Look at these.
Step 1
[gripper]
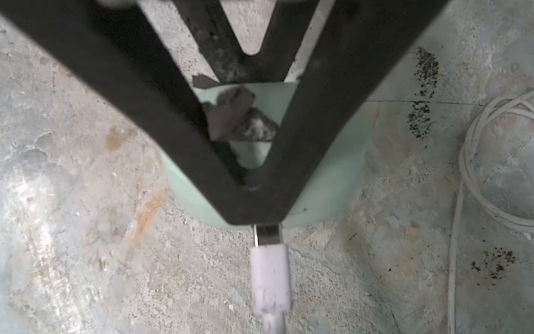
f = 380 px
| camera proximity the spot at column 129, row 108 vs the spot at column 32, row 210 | spot at column 129, row 108 |
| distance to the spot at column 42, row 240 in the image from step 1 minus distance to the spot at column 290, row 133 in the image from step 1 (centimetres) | 12.3 |
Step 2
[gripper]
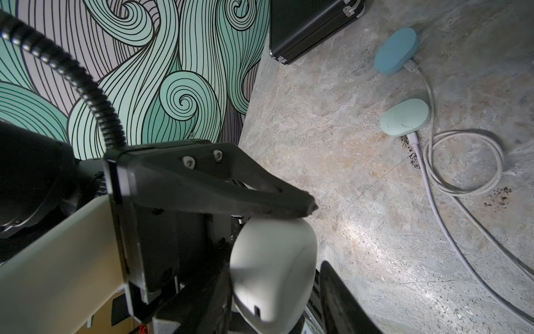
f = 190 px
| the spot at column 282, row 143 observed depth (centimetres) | 49.1 |
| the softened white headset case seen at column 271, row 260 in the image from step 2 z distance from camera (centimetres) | 7.8 |
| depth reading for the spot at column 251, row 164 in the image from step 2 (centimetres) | 11.8 |
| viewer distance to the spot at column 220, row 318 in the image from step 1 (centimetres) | 19.7 |
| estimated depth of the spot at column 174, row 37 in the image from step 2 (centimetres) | 49.0 |
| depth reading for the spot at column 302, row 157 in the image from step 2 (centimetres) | 43.8 |
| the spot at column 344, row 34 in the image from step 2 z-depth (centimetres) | 37.7 |
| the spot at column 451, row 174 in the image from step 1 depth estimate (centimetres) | 22.6 |
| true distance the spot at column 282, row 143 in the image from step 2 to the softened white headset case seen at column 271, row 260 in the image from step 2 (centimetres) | 42.4 |
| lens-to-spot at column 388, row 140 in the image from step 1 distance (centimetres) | 22.6 |
